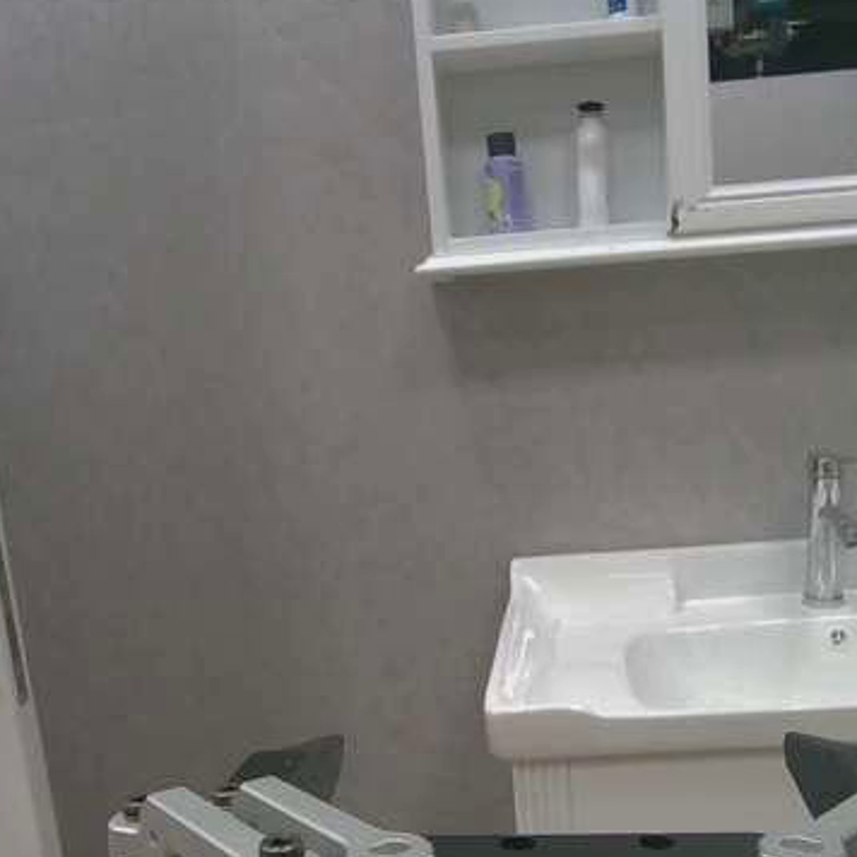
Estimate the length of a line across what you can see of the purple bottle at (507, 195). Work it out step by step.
Actual size ≈ 10.6 cm
Endpoints: (502, 132), (511, 231)
Size in pixels = √((511 - 502)² + (231 - 132)²) = 99 px
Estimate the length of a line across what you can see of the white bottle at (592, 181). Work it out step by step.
Actual size ≈ 13.2 cm
Endpoints: (592, 102), (592, 227)
Size in pixels = 227 - 102 = 125 px
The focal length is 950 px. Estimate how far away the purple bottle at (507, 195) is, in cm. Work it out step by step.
Depth = focal length · actual size / size in pixels = 950 · 10.6 / 99 = 101.7 cm
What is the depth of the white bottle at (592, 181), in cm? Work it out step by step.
Depth = focal length · actual size / size in pixels = 950 · 13.2 / 125 = 100.3 cm
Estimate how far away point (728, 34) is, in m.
0.980
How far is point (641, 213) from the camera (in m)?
1.056
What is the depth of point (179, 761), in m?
1.242
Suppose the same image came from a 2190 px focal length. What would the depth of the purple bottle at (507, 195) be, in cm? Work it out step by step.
Depth = focal length · actual size / size in pixels = 2190 · 10.6 / 99 = 234.5 cm
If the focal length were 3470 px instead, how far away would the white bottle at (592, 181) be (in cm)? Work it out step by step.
Depth = focal length · actual size / size in pixels = 3470 · 13.2 / 125 = 366.4 cm
